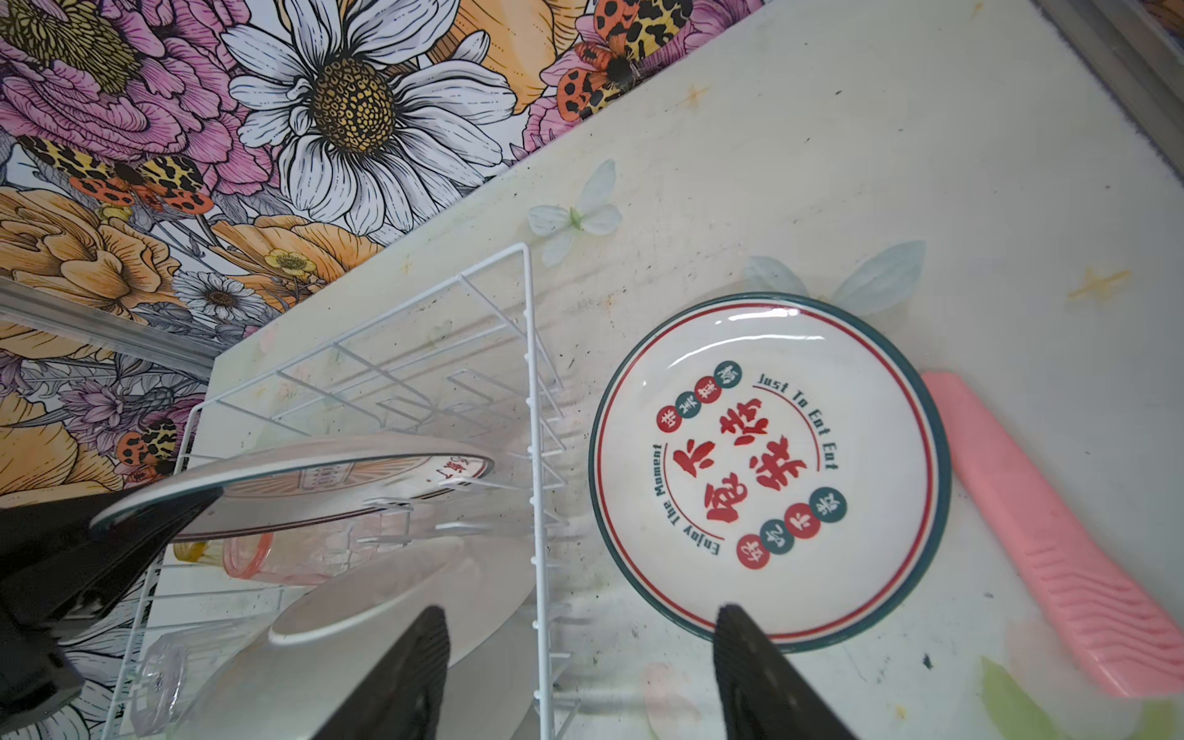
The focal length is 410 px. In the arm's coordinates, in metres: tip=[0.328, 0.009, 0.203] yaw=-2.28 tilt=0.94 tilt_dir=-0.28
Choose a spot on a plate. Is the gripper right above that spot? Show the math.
Plate: pixel (771, 456)
Spot straight below the gripper: (734, 584)
Gap right in the image: about 0.031 m
Gap up in the image: about 0.069 m
Image right, in the arm's axes = (cos(yaw), sin(yaw)) = (cos(-2.28), sin(-2.28)) = (-0.651, -0.759)
Image up, in the arm's axes = (-sin(yaw), cos(yaw)) = (0.759, -0.651)
Move = gap right * image right + gap up * image up = 0.031 * (-0.651, -0.759) + 0.069 * (0.759, -0.651) = (0.032, -0.068) m
Target = tip + move = (0.328, 0.009) + (0.032, -0.068) = (0.360, -0.059) m
Distance to move = sqrt(0.032^2 + (-0.068)^2) = 0.075 m
Lined up (within 0.02 m)? 0.075 >= 0.02, so no
